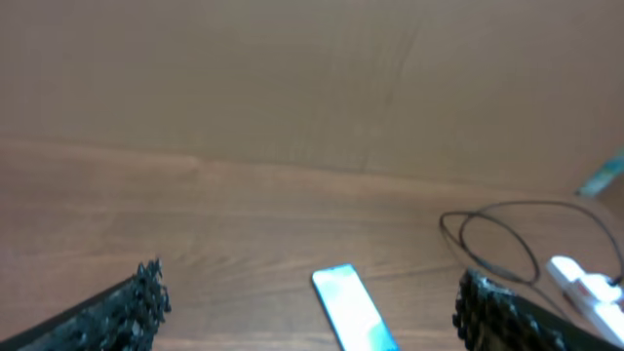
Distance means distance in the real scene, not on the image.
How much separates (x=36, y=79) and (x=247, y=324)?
1.794 feet

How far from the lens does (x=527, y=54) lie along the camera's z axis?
2.072 ft

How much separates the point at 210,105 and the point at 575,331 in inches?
24.68

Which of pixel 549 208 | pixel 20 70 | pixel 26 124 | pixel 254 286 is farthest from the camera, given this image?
pixel 549 208

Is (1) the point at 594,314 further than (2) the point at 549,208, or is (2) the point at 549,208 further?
(2) the point at 549,208

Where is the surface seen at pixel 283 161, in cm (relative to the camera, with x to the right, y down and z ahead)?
(-6.6, -3.3, 71.4)

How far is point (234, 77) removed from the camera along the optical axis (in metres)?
0.58

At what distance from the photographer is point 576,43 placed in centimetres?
63.1

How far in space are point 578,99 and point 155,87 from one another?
0.91 meters

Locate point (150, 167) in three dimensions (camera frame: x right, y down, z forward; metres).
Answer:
(-0.312, -0.017, 0.606)

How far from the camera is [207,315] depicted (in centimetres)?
41.6

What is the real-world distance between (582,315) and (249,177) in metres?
0.67

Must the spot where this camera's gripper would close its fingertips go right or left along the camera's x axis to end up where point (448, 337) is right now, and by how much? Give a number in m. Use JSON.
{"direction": "right", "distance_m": 0.202}

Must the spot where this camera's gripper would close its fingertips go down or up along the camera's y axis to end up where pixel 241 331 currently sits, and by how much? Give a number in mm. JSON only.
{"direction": "down", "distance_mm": 168}

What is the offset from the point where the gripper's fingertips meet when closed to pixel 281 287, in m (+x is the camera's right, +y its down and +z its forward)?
(-0.046, 0.132, 0.377)

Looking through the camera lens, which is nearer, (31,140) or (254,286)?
(254,286)

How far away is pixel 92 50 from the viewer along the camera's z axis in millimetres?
525

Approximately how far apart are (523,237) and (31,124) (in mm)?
1028

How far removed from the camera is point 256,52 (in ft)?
1.85

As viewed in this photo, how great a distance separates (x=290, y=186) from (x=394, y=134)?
0.26 meters

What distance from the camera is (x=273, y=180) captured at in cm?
65.9

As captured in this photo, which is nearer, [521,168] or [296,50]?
[296,50]

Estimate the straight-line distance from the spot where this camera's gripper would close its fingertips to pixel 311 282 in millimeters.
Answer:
417

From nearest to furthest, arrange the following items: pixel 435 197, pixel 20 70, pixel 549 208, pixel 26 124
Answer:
pixel 20 70 < pixel 26 124 < pixel 435 197 < pixel 549 208

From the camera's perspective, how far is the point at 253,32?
542mm

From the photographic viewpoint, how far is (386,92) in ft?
2.11

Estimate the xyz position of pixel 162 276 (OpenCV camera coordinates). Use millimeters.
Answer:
(-211, 141, 443)
